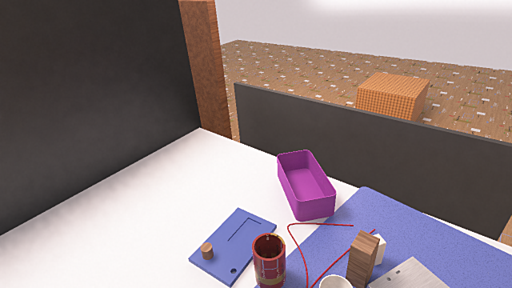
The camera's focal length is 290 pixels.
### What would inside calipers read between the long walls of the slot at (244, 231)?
39mm

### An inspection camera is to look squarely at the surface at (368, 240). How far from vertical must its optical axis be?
0 degrees

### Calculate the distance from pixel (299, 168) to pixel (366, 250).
412mm

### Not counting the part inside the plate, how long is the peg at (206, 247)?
27mm

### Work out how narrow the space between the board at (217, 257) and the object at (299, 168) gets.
54mm

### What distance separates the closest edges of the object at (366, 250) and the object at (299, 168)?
142mm

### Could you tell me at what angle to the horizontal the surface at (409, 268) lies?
0 degrees

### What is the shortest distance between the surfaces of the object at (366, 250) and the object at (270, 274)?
118mm

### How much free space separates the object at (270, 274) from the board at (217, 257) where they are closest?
25mm

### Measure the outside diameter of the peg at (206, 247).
25mm

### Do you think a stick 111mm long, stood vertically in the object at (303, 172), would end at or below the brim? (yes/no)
no

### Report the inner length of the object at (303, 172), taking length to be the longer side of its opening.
207mm

